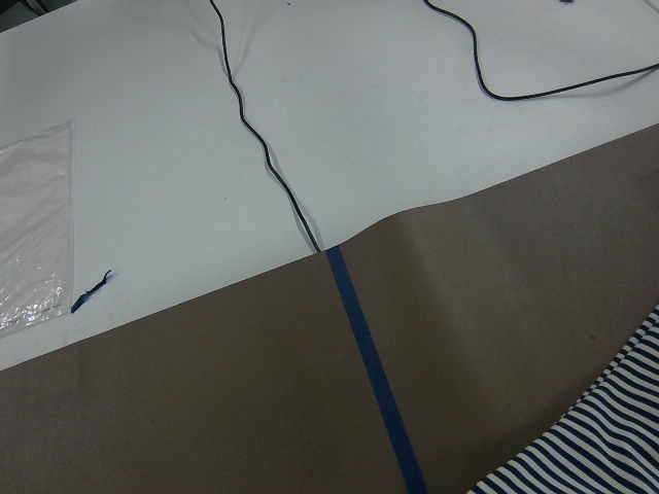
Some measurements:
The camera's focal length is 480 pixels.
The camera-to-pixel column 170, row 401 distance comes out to 306 millimetres.
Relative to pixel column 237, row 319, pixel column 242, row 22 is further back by 340 millimetres.
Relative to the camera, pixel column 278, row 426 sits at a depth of 283 millimetres.
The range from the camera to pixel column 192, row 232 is 503 millimetres.
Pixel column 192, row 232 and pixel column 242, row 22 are 338 millimetres apart.
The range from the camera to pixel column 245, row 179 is 522 millimetres.
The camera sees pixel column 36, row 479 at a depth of 300 millimetres.
